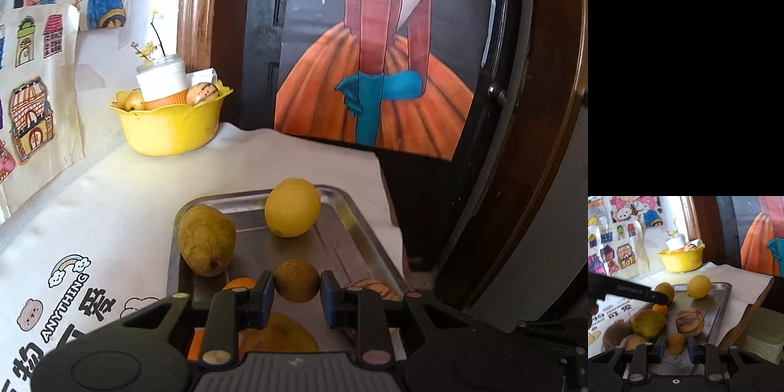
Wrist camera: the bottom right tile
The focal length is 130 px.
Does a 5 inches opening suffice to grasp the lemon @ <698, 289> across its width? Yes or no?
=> yes
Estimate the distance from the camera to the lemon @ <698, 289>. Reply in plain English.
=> The depth is 12 inches.
